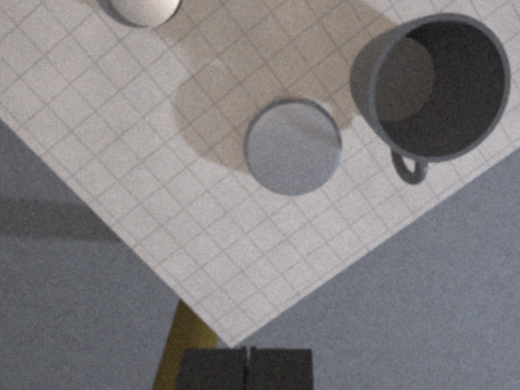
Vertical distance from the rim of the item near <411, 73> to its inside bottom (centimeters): 11 cm
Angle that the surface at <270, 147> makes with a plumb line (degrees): 90°
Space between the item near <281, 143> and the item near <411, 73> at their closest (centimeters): 2 cm
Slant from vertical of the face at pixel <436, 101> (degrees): 6°
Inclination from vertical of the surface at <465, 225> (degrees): 90°
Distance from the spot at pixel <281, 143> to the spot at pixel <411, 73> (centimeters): 13 cm
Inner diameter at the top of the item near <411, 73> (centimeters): 9 cm
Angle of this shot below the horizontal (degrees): 72°
